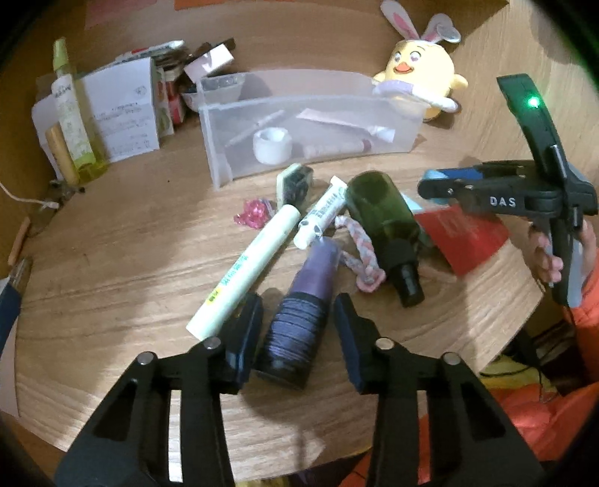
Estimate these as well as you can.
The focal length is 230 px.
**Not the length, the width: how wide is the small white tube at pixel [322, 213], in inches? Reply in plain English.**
Side to side, the width of the small white tube at pixel [322, 213] is about 0.7 in.

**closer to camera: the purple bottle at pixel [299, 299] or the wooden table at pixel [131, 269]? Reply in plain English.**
The nearer to the camera, of the purple bottle at pixel [299, 299] and the wooden table at pixel [131, 269], is the purple bottle.

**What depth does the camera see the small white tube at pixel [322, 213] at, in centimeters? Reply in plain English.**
The camera sees the small white tube at pixel [322, 213] at a depth of 15.0 cm.

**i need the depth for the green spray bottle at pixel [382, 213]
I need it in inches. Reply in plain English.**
The range from the camera to the green spray bottle at pixel [382, 213] is 5.1 in.

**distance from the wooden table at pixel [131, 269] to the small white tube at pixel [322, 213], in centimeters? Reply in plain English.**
Measured point to point, the wooden table at pixel [131, 269] and the small white tube at pixel [322, 213] are 14.6 cm apart.

